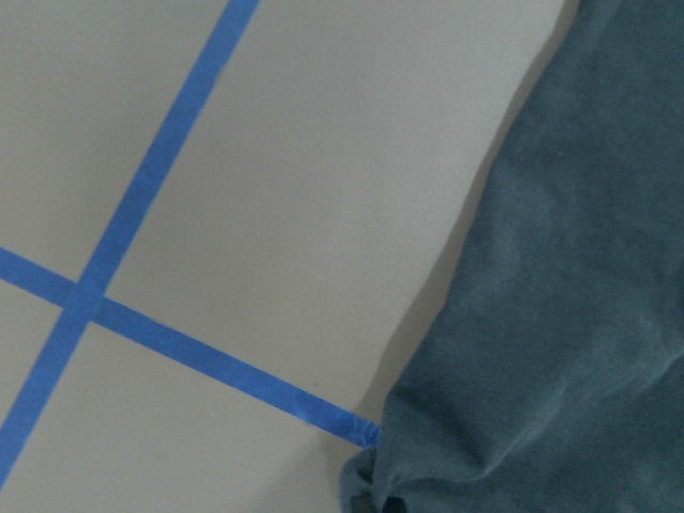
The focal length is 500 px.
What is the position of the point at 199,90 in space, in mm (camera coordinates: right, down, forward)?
(-53, -62, 183)

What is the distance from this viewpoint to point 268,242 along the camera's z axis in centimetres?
18.6

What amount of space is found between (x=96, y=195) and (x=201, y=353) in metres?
0.07

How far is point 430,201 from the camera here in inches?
7.59

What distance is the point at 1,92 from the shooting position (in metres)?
0.18

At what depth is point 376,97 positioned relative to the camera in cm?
19.1

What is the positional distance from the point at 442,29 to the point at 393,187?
0.213 feet

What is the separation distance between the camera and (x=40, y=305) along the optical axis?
17.7cm

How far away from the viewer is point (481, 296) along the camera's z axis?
191mm

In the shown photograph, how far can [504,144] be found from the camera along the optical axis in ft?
0.64

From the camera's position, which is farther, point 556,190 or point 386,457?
point 556,190

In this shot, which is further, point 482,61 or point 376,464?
point 482,61

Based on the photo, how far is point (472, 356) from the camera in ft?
0.61

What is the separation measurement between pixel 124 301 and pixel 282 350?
0.06m

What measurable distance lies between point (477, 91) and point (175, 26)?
117 millimetres

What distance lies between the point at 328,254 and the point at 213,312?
48 mm

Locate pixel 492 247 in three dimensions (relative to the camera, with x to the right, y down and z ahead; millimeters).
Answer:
(58, -5, 193)

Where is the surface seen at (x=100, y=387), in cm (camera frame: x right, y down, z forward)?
(-8.7, 4.6, 17.8)

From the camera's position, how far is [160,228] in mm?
181

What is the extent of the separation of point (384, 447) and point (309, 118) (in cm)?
12.4
